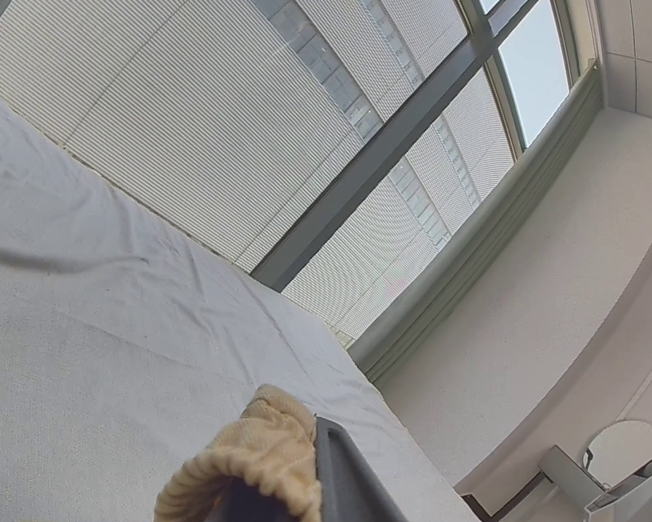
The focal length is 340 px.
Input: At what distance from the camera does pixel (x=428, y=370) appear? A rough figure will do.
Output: 2.0 m
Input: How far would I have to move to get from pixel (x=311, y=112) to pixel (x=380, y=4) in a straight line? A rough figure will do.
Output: 0.6 m
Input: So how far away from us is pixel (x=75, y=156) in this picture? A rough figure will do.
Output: 0.9 m
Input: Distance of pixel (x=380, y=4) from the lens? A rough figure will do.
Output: 1.2 m
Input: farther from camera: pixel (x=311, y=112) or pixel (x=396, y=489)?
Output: pixel (x=311, y=112)
